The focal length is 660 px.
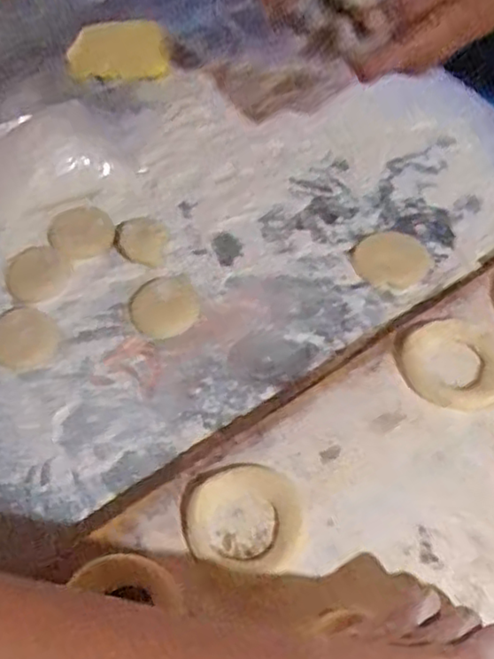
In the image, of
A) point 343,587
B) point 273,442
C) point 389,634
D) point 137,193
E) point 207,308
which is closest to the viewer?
point 389,634

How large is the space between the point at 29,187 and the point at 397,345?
361mm

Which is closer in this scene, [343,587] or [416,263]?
[343,587]

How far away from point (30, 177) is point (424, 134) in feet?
1.28

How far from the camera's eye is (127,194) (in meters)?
0.63

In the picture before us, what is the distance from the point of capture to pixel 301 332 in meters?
0.56

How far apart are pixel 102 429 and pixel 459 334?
0.946ft

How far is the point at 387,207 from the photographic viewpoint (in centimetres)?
63.1

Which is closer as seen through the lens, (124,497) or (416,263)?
(124,497)

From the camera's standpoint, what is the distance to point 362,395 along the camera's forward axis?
492 millimetres

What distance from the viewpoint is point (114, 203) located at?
2.049 feet

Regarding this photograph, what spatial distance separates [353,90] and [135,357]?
38.7 centimetres

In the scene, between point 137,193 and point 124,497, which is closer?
point 124,497

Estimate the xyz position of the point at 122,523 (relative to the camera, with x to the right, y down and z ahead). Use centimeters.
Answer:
(-8.6, 13.3, 45.0)

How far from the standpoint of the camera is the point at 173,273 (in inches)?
23.30

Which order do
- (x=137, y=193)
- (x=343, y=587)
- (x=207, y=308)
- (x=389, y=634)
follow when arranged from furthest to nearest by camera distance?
1. (x=137, y=193)
2. (x=207, y=308)
3. (x=343, y=587)
4. (x=389, y=634)

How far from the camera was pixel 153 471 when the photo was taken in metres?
0.50

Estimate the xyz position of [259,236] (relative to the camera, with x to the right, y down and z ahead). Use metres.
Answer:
(0.012, -0.085, 0.611)

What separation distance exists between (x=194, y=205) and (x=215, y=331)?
0.14 m

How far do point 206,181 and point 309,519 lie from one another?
0.35 metres

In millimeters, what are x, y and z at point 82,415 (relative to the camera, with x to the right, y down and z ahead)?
(-131, 69, 520)

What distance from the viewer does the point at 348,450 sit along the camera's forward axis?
0.47m

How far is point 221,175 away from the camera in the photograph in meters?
0.65
